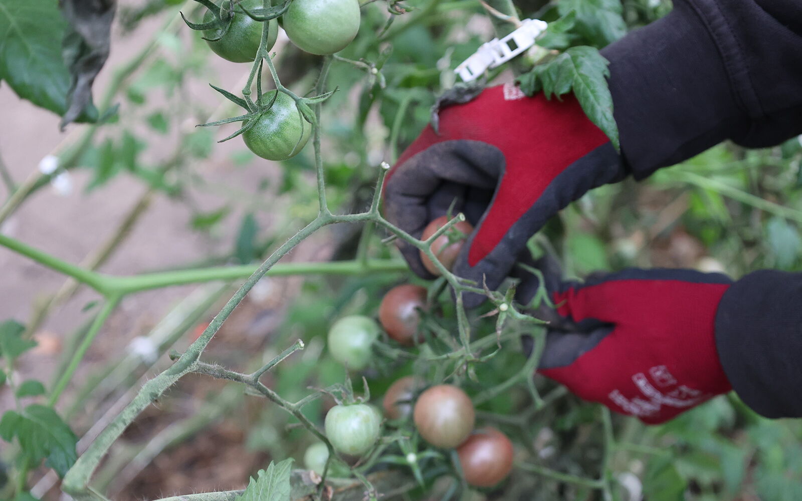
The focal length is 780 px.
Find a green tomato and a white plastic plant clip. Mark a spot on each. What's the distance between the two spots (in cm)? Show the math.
Green tomato: at (278, 130), depth ≈ 33.7 cm
White plastic plant clip: at (500, 50), depth ≈ 43.4 cm
Offset across the image ≈ 12.3 cm
Depth offset = 43.4 - 33.7 = 9.7 cm
Straight-line distance = √(offset across the image² + depth offset²) = √(12.3² + 9.7²) = 15.7 cm
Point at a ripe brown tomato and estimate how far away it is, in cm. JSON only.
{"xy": [444, 415], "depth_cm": 43.3}
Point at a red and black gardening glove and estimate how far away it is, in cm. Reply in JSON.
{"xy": [497, 176], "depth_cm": 45.2}
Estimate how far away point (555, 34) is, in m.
0.42
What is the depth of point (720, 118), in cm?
42.5
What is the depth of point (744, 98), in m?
0.41
